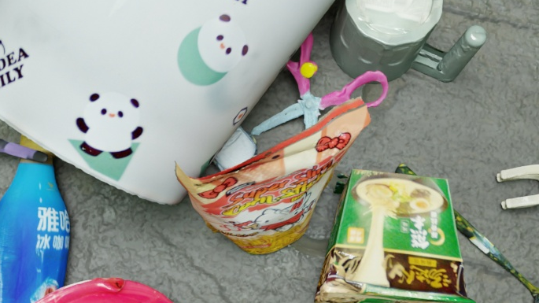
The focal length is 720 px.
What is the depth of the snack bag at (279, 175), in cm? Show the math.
Edge pixels: (182, 186), (370, 115)
Physical span ≈ 15.0 cm
Apparent span = √((370 - 182)² + (186 - 115)²) = 201 px
Depth = focal length · physical span / apparent span = 720 · 15.0 / 201 = 53.7 cm
